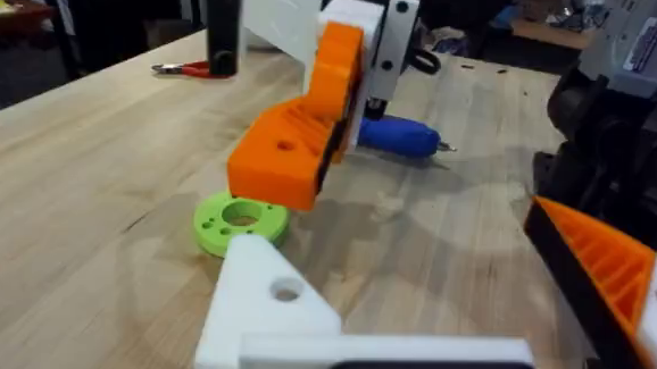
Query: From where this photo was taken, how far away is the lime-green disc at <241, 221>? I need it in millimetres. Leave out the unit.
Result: 414
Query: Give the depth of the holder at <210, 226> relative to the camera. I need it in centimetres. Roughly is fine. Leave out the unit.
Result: 39
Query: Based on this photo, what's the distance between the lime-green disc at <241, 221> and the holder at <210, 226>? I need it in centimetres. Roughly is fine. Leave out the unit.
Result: 4
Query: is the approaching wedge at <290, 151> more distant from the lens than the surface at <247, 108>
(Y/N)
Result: N
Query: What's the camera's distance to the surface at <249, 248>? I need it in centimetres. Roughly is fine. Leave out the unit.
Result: 15
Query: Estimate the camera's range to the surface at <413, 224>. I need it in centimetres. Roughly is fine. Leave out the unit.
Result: 44
